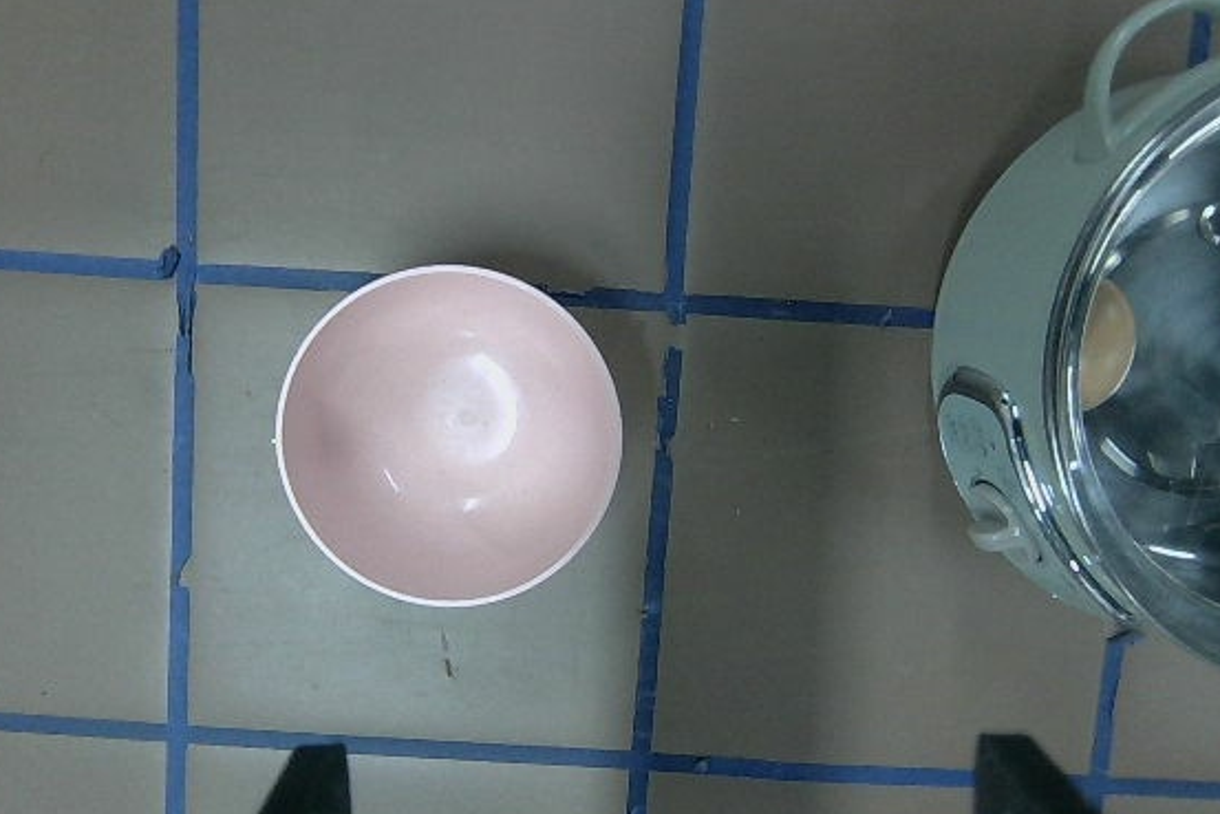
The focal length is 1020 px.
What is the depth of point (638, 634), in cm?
52.1
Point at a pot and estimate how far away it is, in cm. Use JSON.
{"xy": [1062, 318], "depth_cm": 37.4}
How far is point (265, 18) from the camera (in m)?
0.484
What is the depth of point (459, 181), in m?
0.494
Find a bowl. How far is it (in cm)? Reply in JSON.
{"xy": [448, 424], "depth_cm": 50.2}
